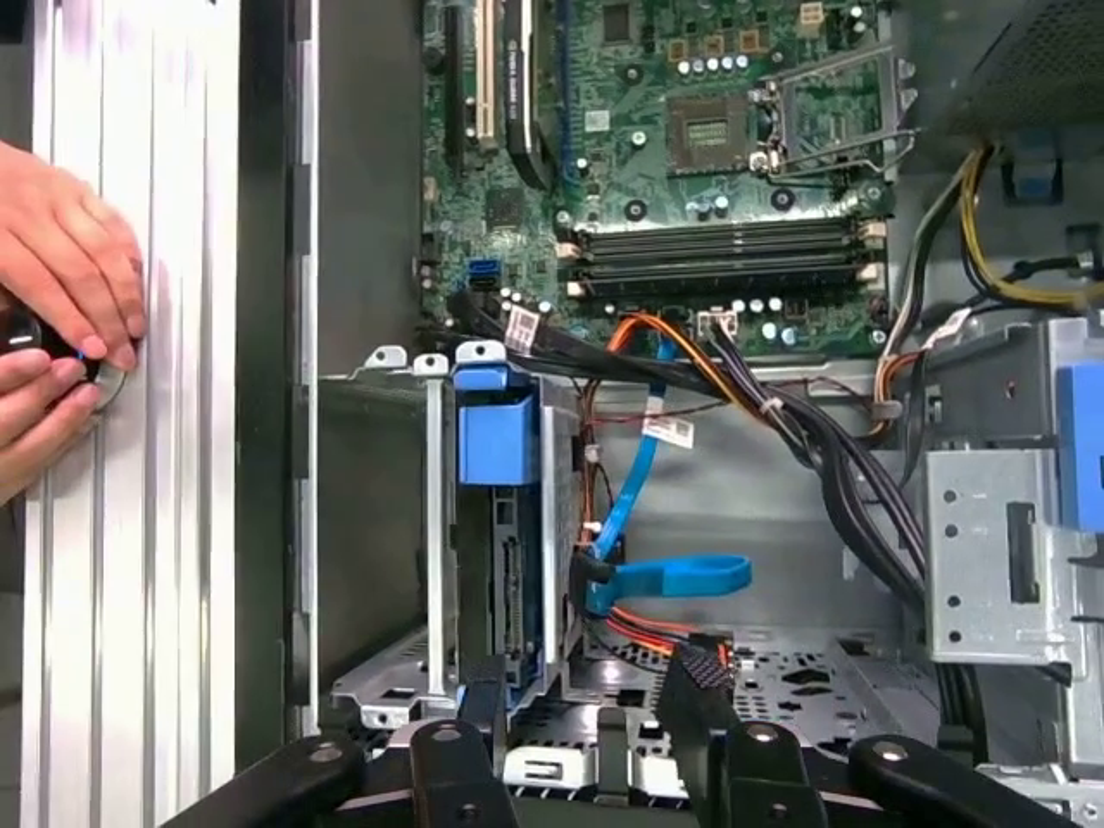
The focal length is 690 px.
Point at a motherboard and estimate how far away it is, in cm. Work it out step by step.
Location: (673, 159)
Endpoints: (425, 180), (885, 180)
Span in the image = 885 - 425 = 460 px
Actual span ≈ 24.1 cm
Distance from the camera = focal length × actual span / span in the image = 690 × 24.1 / 460 = 36.1 cm
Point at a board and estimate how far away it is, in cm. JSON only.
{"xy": [642, 73], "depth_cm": 36.5}
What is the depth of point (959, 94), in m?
0.271
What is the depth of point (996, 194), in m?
0.338
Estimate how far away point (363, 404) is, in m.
0.317
